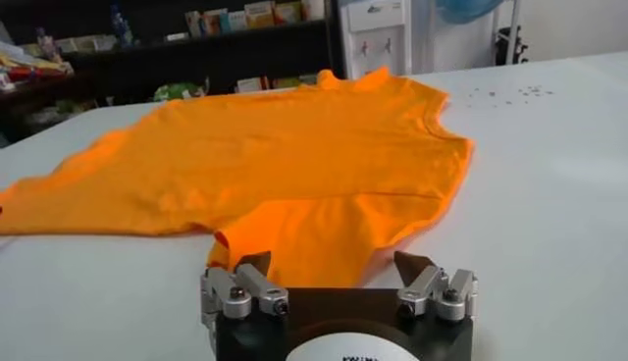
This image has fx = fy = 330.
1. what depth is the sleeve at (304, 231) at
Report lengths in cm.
26.1
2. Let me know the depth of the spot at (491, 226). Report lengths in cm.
24.7
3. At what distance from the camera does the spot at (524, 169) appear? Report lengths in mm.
304
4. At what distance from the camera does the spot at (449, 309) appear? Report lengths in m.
0.144
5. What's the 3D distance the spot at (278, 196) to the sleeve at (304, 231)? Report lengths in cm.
7.1
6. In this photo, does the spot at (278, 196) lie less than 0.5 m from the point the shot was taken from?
Yes.
